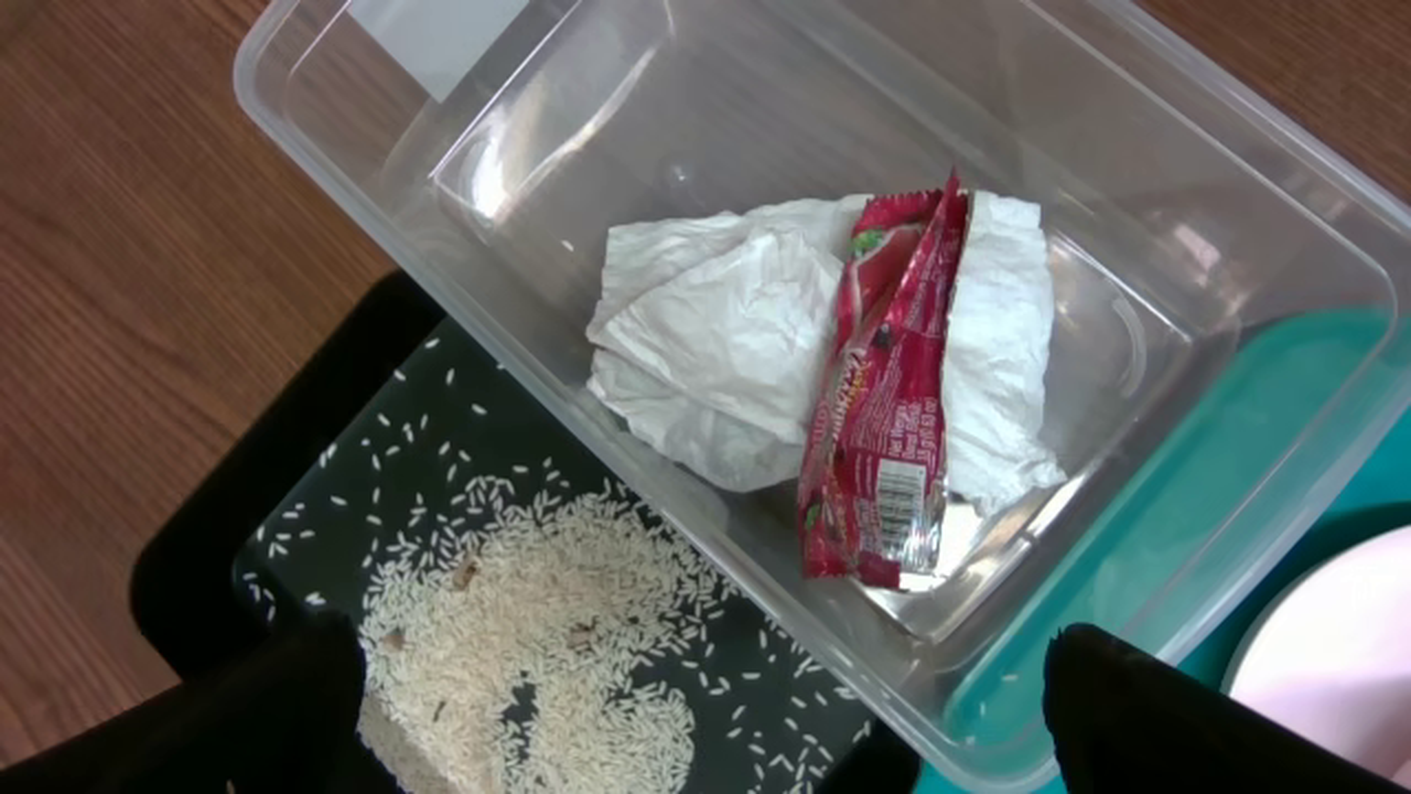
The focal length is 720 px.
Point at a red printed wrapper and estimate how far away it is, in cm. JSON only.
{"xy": [874, 455], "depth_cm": 24.0}
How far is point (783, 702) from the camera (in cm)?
28.5
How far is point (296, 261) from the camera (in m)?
0.328
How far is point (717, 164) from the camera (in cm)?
30.5
